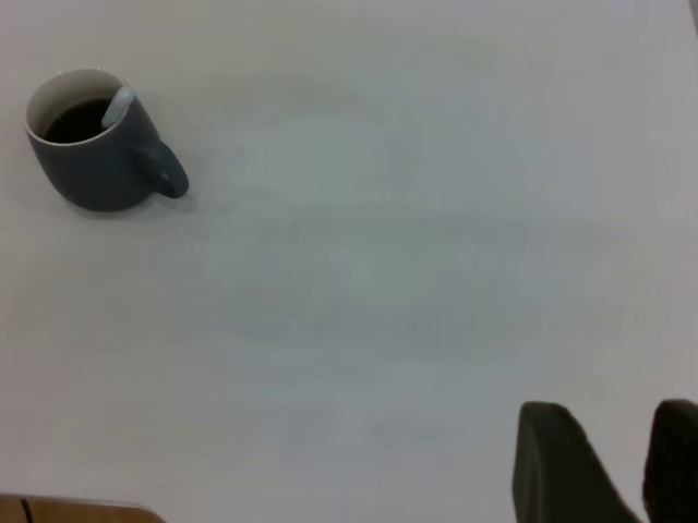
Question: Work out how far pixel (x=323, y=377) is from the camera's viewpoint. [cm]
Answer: 55.6

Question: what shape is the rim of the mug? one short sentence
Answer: The rim is round.

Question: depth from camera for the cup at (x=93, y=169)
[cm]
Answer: 56.4

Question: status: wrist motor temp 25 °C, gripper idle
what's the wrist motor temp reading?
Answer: 25 °C

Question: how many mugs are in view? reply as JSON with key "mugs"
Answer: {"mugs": 1}

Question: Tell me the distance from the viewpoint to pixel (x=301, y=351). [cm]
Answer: 56.7

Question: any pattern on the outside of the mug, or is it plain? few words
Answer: plain, no pattern

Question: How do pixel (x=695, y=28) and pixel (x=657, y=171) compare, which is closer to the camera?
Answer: pixel (x=657, y=171)

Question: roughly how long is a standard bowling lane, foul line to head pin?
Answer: about 18 m (60 ft)

